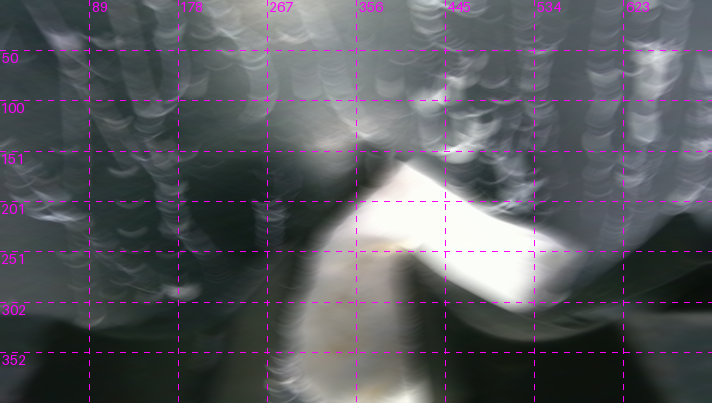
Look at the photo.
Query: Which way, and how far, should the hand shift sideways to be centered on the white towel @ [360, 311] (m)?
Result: Close to 0.006m to the right.
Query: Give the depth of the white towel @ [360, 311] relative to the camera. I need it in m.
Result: About 0.130m from the camera.
